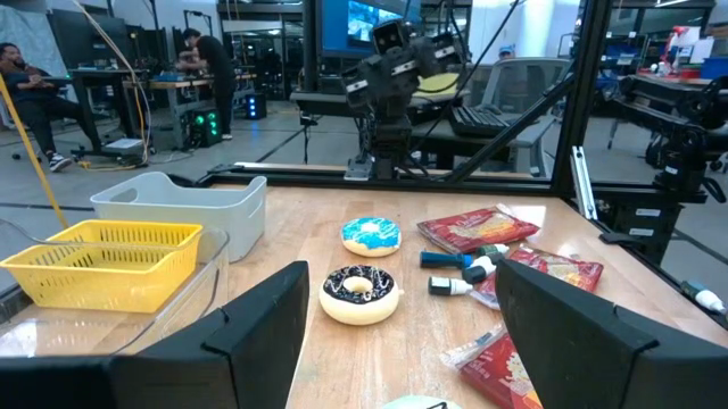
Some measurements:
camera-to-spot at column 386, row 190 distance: 30 inches
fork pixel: not in frame
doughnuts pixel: column 358, row 292
